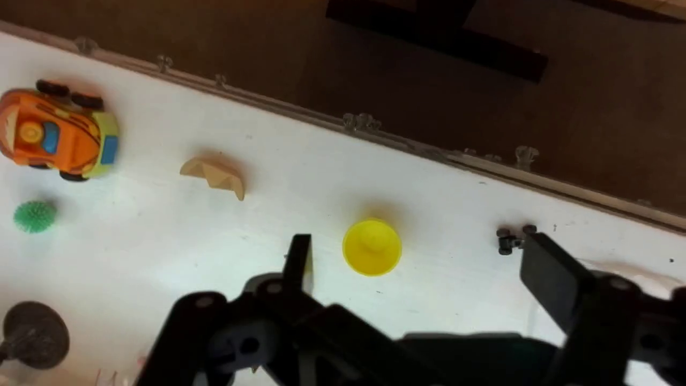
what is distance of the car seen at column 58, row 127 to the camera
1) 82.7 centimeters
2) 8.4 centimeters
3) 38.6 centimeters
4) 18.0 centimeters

3) 38.6 centimeters

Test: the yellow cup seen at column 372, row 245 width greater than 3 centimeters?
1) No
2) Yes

2) Yes

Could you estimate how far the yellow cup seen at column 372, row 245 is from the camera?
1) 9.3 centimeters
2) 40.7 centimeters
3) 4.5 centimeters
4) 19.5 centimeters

2) 40.7 centimeters

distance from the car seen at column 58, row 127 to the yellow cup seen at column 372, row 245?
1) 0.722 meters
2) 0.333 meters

2) 0.333 meters

